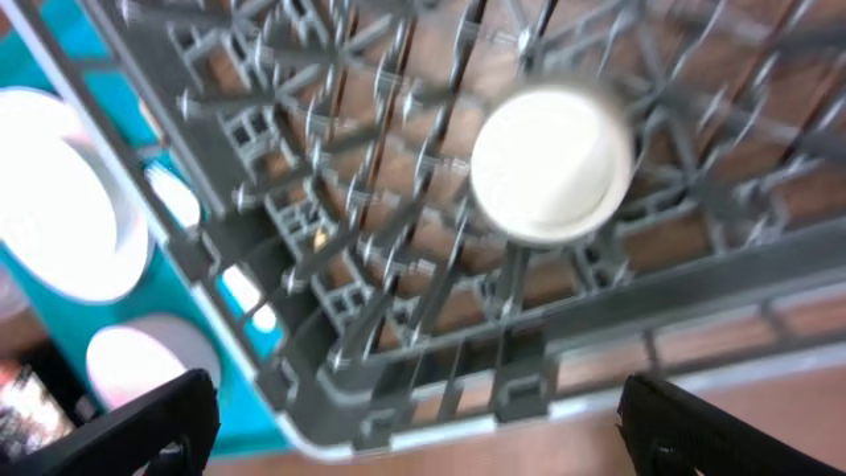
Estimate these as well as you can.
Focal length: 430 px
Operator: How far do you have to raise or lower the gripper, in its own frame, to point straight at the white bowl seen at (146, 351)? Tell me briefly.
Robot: Go 6.6 inches down.
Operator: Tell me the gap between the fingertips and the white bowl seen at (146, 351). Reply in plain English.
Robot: Straight-line range from the fingertips to the white bowl seen at (146, 351): 14.1 inches.
